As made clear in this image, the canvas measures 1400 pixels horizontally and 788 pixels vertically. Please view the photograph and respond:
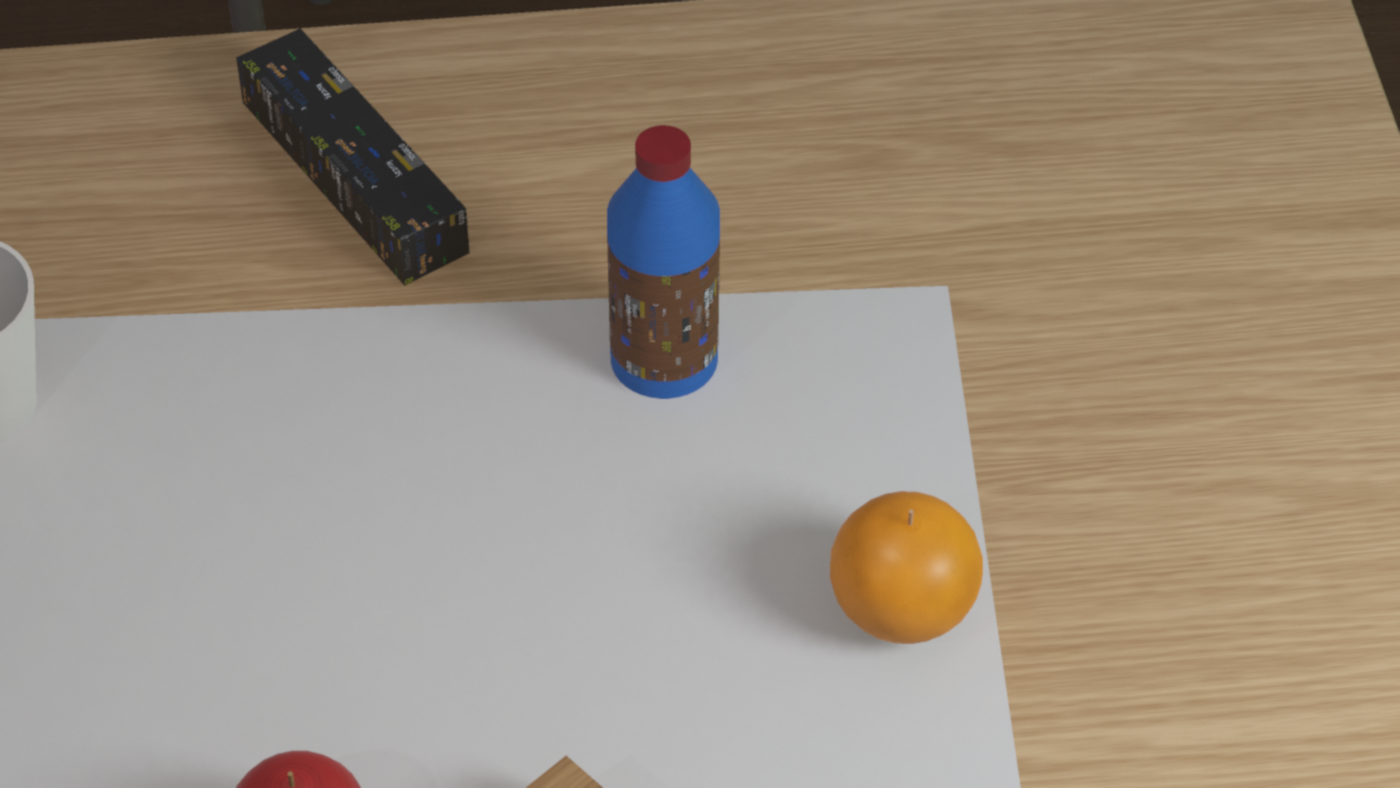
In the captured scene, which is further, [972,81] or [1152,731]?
[972,81]

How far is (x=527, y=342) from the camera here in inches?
70.39

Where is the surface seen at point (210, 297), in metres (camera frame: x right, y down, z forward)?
(-0.287, -0.057, 1.810)

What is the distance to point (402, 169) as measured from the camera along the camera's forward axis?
182.4 centimetres

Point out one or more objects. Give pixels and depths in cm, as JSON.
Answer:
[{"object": "box", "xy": [354, 156], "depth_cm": 183.0}]

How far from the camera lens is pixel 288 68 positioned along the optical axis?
1.879m

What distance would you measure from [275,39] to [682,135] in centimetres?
35.8

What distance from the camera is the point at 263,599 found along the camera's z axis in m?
1.666

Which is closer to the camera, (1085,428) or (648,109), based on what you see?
(1085,428)

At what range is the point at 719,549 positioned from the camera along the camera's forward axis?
5.544ft

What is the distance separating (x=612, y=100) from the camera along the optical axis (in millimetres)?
1920

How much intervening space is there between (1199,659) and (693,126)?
485 millimetres

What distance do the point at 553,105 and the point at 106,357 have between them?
0.327 metres

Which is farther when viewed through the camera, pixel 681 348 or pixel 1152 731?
pixel 681 348

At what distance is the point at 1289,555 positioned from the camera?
1690 mm

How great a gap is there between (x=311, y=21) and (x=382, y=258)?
133.6cm

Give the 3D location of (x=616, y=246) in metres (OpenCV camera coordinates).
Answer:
(-0.046, -0.080, 1.684)

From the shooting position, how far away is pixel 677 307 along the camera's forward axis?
5.587ft
